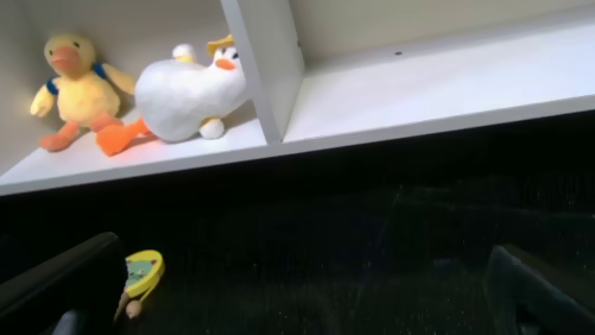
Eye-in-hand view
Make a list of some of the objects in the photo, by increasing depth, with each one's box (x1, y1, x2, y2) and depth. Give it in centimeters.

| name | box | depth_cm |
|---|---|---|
| yellow green toy | [120, 249, 164, 318] | 34.0 |
| white duck plush toy | [97, 34, 247, 156] | 34.1 |
| yellow duck plush toy | [30, 34, 135, 152] | 43.8 |

